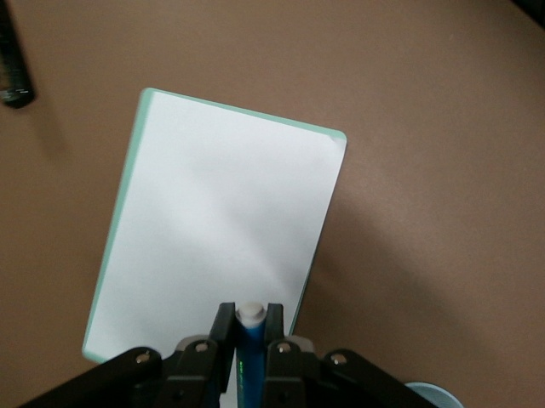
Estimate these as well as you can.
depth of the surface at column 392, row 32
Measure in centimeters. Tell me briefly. That's 30.0 cm.
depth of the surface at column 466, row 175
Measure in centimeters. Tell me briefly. That's 28.9 cm.
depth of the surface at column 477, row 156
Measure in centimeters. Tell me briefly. That's 28.7 cm.
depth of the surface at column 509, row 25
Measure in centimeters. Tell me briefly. That's 28.0 cm.
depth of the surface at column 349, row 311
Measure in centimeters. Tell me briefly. That's 31.2 cm.
